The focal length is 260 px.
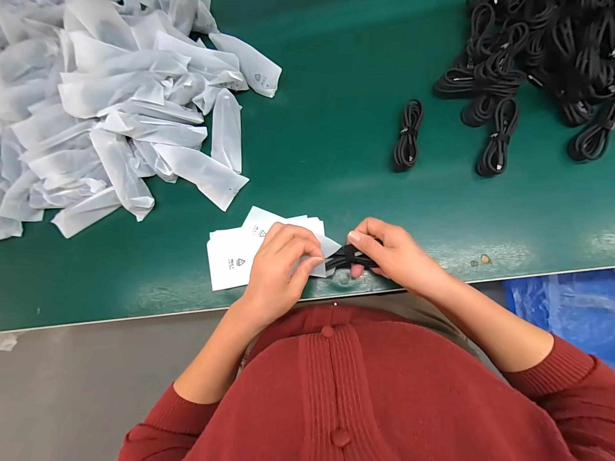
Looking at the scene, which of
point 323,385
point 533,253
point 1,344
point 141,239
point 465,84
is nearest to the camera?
point 323,385

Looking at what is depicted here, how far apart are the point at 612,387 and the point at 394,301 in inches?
9.38

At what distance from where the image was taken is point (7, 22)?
448mm

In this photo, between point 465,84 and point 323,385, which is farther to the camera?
point 465,84

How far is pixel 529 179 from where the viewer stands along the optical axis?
0.375m

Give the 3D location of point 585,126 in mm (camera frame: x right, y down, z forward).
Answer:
(402, -150, 375)

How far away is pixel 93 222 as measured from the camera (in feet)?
1.492

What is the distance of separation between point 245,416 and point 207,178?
0.335m

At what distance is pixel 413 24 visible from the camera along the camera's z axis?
1.468 ft

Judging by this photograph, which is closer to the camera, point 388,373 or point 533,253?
point 388,373

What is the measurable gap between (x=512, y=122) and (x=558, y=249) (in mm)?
193

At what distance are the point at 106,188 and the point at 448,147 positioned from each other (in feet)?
1.836

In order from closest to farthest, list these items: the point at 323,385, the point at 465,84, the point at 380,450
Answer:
the point at 380,450
the point at 323,385
the point at 465,84

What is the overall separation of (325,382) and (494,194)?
36.1cm

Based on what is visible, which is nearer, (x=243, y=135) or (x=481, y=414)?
(x=481, y=414)

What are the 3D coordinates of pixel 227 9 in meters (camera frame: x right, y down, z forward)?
(-0.156, -0.431, 0.506)

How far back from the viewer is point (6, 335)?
91.2 centimetres

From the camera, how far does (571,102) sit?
36.8 cm

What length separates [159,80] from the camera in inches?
16.39

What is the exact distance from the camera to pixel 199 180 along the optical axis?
0.421 metres

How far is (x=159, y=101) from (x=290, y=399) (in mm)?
462

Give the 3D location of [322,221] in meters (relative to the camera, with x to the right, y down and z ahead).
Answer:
(0.023, -0.014, 0.399)

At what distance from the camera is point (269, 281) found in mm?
290
